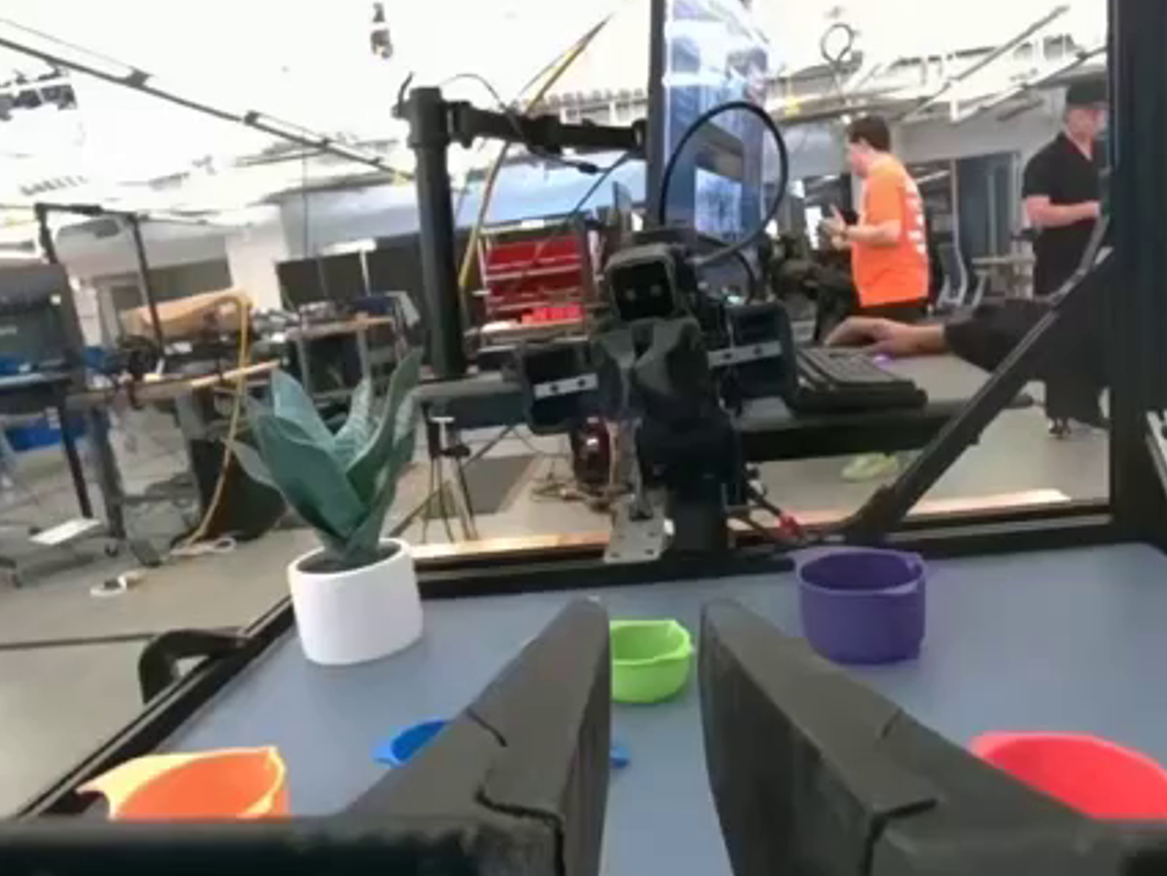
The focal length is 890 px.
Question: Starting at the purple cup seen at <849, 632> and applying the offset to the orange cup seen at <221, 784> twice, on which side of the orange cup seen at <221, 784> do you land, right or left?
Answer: Left

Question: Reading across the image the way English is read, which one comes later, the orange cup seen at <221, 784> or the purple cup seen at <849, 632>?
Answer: The purple cup

